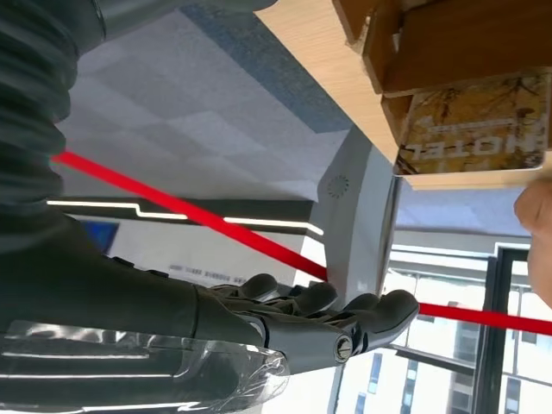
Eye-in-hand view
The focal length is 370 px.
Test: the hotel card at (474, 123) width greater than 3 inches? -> No
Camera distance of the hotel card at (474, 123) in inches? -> About 5.5 inches
